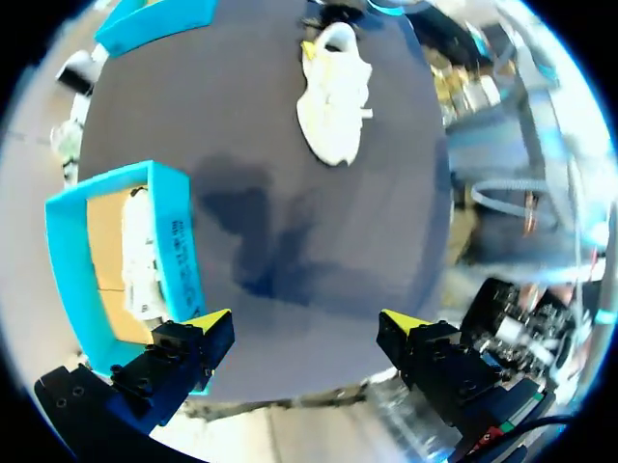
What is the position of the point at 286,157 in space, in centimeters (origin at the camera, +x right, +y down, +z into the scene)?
(-3.9, -14.3, 35.3)

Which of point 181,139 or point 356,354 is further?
point 356,354

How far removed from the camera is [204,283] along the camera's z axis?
0.350m

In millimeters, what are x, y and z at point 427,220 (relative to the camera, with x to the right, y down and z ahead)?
(307, -40, 459)

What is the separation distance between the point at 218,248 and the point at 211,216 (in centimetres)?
5.9

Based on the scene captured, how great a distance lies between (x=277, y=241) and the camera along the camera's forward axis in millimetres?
374

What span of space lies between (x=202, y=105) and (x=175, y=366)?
41.2 cm

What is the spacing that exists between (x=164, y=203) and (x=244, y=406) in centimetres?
194.9

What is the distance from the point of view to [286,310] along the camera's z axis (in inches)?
15.80

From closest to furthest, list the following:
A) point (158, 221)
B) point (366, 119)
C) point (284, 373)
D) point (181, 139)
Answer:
point (158, 221), point (181, 139), point (366, 119), point (284, 373)

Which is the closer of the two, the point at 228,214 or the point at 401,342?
the point at 401,342

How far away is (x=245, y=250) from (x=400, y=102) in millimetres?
495

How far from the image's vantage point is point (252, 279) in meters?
0.373

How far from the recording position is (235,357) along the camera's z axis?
39.0 cm

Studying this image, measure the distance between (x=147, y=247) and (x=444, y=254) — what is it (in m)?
0.695

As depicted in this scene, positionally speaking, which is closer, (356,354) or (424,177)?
(424,177)

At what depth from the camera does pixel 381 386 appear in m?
1.513

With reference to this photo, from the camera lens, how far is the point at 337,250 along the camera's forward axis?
408 mm

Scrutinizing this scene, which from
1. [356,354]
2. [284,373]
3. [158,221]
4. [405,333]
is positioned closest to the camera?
[405,333]

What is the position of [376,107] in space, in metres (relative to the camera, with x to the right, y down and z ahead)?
(0.155, -0.291, 0.377)

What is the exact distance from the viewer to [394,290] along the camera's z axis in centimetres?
46.7

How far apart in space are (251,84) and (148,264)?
1.223ft

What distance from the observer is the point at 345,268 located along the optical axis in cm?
42.0
